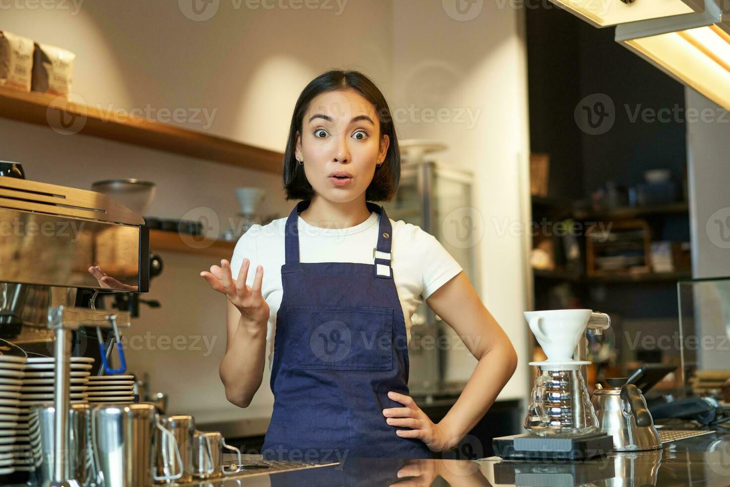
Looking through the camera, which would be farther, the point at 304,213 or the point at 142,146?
the point at 142,146

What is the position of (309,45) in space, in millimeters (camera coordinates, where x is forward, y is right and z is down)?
(3947, -272, -971)

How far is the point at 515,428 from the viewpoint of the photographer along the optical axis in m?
4.03

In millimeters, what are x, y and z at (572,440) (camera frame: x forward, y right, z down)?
(1269, 328, 310)

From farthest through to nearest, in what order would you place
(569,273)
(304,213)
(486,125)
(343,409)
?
(569,273), (486,125), (304,213), (343,409)

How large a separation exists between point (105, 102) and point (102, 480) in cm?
217

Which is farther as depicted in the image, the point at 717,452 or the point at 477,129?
the point at 477,129

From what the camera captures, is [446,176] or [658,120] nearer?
[446,176]

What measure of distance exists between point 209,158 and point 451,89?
1599 millimetres

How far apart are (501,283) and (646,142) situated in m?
2.54

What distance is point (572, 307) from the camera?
5.46m

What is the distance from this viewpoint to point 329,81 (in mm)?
1632

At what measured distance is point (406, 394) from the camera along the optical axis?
1.55 m

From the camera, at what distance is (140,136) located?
2.89 metres

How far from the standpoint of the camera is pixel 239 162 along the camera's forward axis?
3.40m

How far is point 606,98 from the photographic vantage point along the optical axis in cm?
633

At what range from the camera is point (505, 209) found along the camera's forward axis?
4.14 m

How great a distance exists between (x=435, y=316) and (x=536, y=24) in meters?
2.64

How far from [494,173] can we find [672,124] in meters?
2.44

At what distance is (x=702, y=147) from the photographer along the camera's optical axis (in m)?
3.56

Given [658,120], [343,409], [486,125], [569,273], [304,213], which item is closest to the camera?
[343,409]

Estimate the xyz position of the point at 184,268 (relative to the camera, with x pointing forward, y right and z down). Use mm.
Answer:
(3252, -731, 102)

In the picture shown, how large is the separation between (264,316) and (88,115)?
150cm
